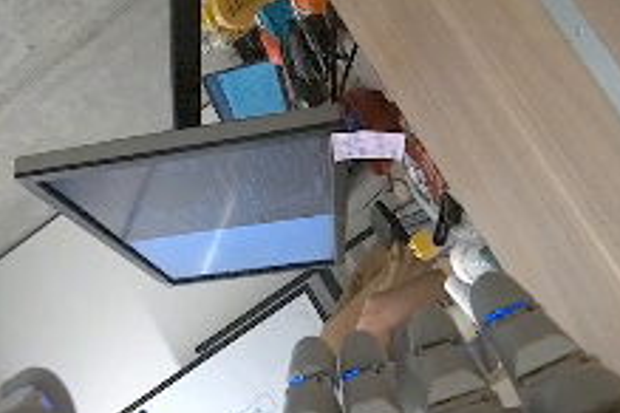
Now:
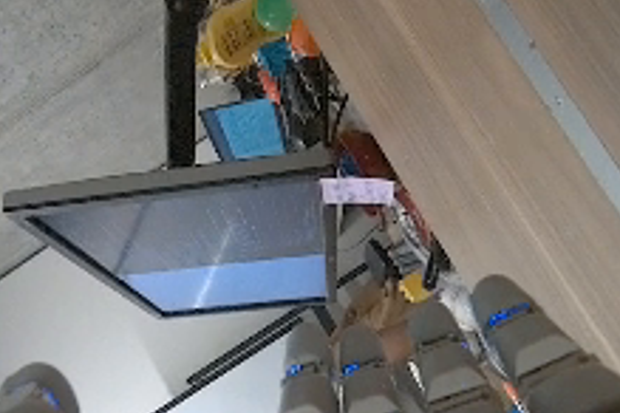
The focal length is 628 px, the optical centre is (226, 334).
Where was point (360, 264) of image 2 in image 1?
[367, 228]
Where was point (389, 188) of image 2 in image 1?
[399, 141]
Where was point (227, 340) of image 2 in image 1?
[236, 307]
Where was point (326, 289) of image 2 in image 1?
[335, 252]
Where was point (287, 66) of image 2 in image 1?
[290, 26]
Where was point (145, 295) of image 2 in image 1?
[153, 261]
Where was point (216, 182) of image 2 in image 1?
[225, 141]
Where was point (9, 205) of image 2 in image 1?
[19, 171]
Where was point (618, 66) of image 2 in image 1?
out of view
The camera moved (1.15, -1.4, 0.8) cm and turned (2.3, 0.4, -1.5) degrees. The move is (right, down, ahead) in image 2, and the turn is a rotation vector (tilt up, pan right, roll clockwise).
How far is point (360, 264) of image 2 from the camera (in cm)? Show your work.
Match in image 1: (367, 228)
Lens distortion: small, but non-square pixels can throw off triangulation
Depth by eye ≈ 208.0 cm
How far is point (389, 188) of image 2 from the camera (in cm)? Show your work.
Match in image 1: (399, 141)
Lens distortion: small, but non-square pixels can throw off triangulation
Depth by eye ≈ 68.7 cm
